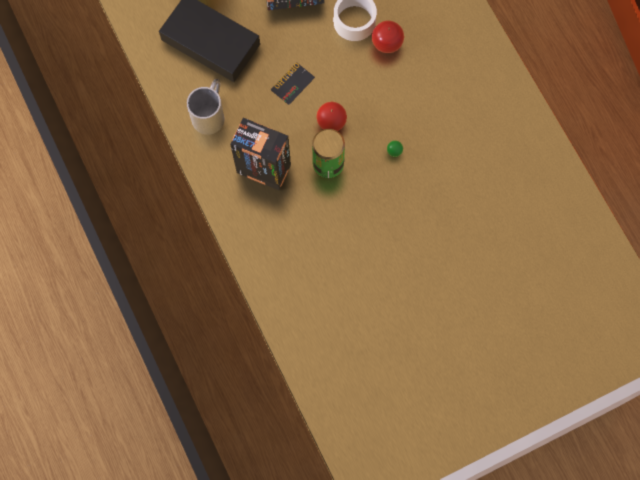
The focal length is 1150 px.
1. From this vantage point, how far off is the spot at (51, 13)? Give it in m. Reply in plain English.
The depth is 3.30 m.
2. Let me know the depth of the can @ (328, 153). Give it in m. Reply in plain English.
It's 2.30 m away.
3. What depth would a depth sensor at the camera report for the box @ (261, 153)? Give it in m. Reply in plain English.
Roughly 2.25 m.
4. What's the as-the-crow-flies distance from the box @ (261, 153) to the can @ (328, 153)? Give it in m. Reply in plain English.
That's roughly 0.14 m.
